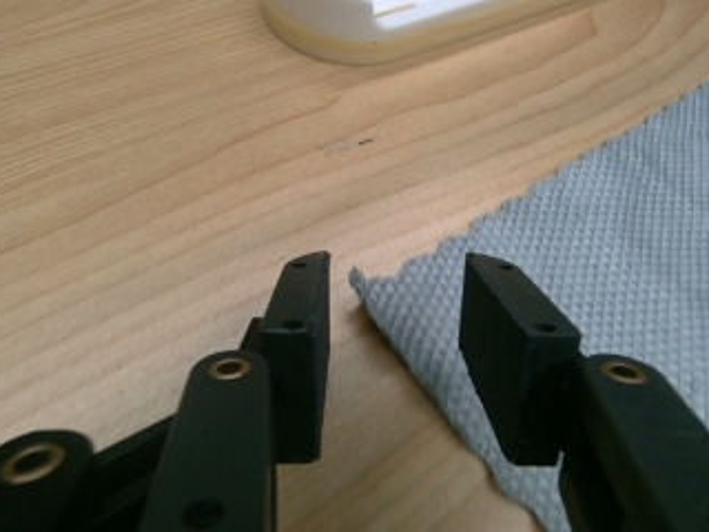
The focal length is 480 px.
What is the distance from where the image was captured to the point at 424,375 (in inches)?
4.67

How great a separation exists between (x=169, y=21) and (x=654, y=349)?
7.56 inches

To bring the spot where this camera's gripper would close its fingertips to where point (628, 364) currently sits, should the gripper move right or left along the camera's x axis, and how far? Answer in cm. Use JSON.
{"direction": "right", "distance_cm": 3.1}

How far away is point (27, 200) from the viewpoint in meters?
0.129

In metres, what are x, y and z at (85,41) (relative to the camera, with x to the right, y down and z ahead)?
(-0.093, -0.078, 0.164)

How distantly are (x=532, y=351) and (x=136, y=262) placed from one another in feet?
0.325

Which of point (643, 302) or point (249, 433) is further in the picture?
point (643, 302)

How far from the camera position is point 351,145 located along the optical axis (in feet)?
0.507

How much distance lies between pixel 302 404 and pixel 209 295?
58 mm

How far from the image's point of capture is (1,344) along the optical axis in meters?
0.109

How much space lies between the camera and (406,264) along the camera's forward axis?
0.439ft

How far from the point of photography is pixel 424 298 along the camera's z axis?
0.129m

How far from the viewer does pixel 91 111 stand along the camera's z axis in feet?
0.485

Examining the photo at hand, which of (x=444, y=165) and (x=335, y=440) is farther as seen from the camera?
(x=444, y=165)

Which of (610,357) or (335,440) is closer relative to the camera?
(610,357)

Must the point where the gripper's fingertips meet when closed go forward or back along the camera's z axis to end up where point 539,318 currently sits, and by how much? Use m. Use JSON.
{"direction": "back", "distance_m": 0.039}

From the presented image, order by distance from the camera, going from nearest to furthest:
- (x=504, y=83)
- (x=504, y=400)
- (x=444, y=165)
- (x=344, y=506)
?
1. (x=504, y=400)
2. (x=344, y=506)
3. (x=444, y=165)
4. (x=504, y=83)

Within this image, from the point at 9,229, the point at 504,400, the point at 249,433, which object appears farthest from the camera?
the point at 9,229

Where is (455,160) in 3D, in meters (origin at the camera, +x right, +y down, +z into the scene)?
(0.033, -0.034, 0.157)

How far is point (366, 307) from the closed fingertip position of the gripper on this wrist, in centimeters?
1.4

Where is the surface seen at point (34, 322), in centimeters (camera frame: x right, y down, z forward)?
(-7.6, 1.3, 11.2)

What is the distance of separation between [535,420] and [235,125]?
0.404 ft

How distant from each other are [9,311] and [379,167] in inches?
4.19

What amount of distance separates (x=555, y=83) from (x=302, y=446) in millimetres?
171

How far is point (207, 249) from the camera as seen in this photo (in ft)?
0.422

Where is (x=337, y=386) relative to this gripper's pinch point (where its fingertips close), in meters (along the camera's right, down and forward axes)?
(-0.013, 0.021, 0.002)

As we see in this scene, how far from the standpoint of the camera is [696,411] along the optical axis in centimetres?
12.1
